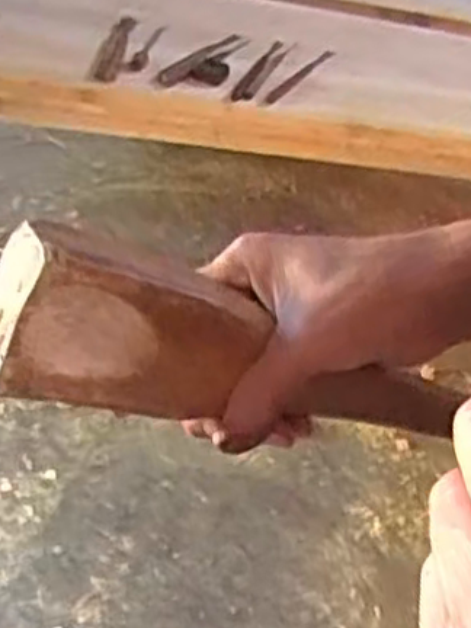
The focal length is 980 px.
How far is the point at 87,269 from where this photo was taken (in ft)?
1.24

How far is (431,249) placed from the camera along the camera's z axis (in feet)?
1.43

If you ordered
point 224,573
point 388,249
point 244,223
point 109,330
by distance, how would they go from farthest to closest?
point 244,223, point 224,573, point 388,249, point 109,330

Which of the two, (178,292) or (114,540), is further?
(114,540)

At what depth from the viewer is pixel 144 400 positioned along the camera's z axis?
1.358 feet

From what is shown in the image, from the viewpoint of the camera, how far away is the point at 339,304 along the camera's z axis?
0.41 m

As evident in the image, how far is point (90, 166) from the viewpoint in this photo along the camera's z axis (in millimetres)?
2720

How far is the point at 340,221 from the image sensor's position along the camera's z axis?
2812 millimetres

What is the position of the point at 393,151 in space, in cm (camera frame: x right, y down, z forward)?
(29.1, -29.7, 181.6)

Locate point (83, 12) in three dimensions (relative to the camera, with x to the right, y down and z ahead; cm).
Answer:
(-29.8, -59.7, 205.4)

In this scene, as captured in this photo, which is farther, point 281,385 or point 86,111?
point 86,111

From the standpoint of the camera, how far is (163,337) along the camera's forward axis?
15.93 inches

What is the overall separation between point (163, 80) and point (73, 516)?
2.633 ft

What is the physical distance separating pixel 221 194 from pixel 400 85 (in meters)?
0.92

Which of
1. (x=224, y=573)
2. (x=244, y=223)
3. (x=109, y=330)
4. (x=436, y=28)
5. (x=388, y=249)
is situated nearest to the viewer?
(x=109, y=330)

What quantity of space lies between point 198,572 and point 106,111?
816 millimetres

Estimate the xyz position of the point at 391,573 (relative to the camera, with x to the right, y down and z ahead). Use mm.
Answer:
(280, 467, 1719)

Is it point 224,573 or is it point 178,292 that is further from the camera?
point 224,573

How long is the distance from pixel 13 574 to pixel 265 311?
1.37 m

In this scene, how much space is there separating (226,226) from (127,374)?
7.802ft

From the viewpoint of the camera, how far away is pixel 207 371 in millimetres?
421

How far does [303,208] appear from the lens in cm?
274.6

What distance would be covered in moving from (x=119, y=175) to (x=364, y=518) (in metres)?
1.31
